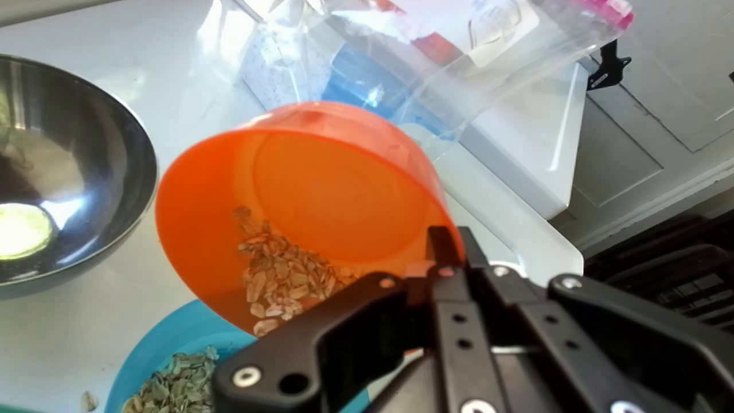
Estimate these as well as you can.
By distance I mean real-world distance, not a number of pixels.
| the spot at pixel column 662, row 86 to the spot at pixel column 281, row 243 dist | 1.339 meters. |
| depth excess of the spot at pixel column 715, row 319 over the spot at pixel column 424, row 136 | 0.795 meters. |
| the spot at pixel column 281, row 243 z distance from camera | 0.204 meters. |
